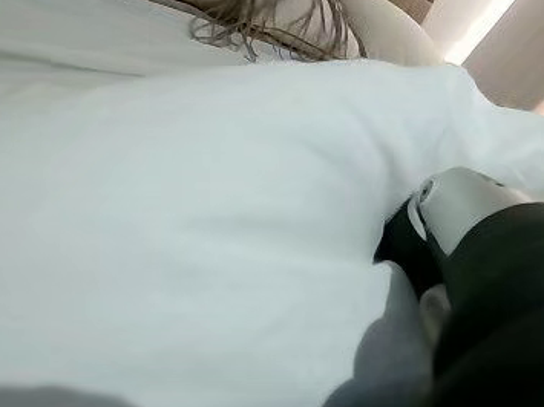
pixel (226, 9) camera depth:
101.3cm
3D distance between pixel (376, 51) and pixel (226, 9):
53.0cm
spatial distance pixel (210, 61) to pixel (189, 60):
5.8cm
pixel (210, 61) or pixel (376, 51) farther away:
pixel (376, 51)
